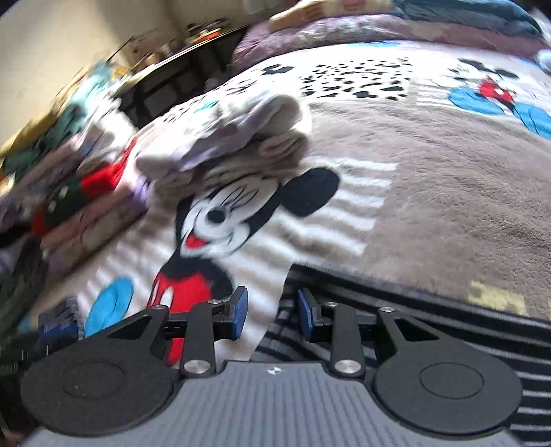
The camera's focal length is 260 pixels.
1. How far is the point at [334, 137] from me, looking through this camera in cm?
About 27.4 centimeters
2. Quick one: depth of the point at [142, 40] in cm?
About 124.0 centimeters
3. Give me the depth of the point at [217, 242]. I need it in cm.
About 22.3 centimeters
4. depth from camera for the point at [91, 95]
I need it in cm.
About 27.3 centimeters
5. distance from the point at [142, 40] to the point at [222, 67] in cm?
About 64.5 centimeters
